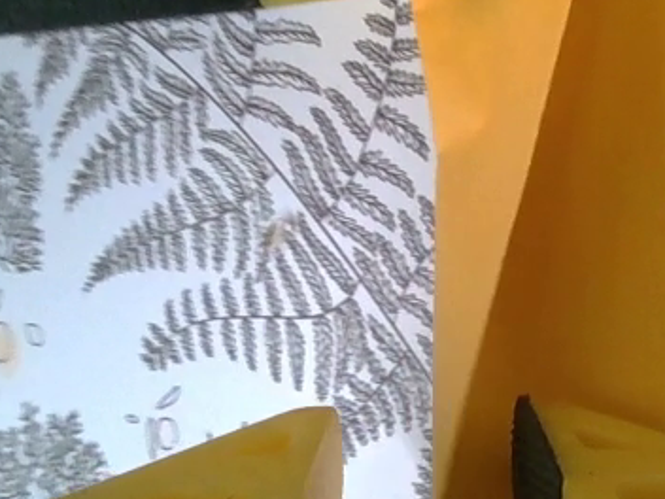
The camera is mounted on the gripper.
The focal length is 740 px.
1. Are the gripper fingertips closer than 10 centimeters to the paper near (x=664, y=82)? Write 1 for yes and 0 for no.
1
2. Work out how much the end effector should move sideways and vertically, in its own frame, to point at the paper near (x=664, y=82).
2.8 centimeters right; 4.2 centimeters up
